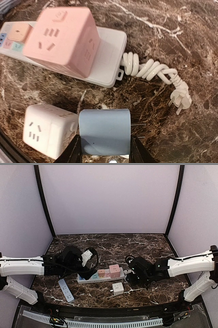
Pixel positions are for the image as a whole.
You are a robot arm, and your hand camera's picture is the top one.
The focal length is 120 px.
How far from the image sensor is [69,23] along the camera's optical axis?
0.091 m

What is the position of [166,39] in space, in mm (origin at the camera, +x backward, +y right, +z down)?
(-171, 103, -71)

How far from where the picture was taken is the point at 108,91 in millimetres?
168

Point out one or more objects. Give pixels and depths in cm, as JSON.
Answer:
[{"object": "grey-blue plug", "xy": [105, 131], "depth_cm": 8.7}, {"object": "white cube adapter", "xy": [48, 128], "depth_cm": 11.1}, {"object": "pink cube adapter", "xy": [65, 39], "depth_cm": 8.9}]

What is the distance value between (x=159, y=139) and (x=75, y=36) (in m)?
0.175

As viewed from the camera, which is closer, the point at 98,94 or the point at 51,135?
the point at 51,135

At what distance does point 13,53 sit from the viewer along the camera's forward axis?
16.6cm

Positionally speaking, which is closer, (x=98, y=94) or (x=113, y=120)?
(x=113, y=120)

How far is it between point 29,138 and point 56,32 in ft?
0.417

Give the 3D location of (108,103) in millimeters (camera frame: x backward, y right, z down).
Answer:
(-165, 4, 31)

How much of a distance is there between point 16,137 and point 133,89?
24.6cm

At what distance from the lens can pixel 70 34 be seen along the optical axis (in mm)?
89

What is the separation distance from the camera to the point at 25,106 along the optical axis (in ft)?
0.589

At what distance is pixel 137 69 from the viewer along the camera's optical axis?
14.0cm

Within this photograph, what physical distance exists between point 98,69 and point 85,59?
3.1cm

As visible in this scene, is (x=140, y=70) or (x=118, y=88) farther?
(x=118, y=88)

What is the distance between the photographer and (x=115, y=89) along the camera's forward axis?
168mm

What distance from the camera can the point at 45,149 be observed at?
0.354 feet
